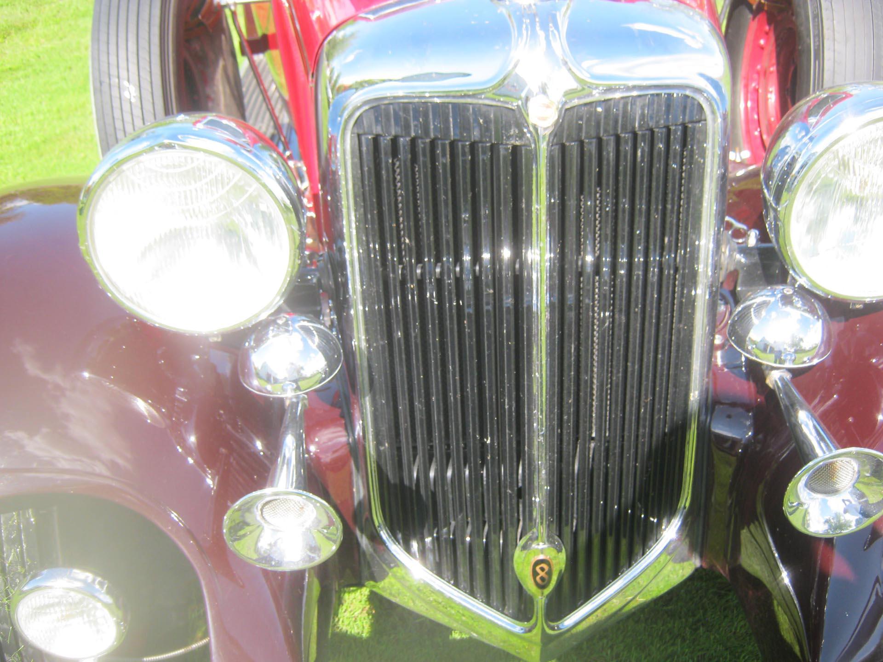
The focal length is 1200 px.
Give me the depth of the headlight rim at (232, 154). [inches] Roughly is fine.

51 in

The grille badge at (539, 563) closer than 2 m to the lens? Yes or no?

yes

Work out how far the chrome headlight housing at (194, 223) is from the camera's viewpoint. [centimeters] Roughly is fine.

133 cm

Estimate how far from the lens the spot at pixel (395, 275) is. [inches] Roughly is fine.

55 in

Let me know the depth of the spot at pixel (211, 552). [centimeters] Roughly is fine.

141 cm

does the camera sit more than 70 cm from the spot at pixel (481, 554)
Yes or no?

yes

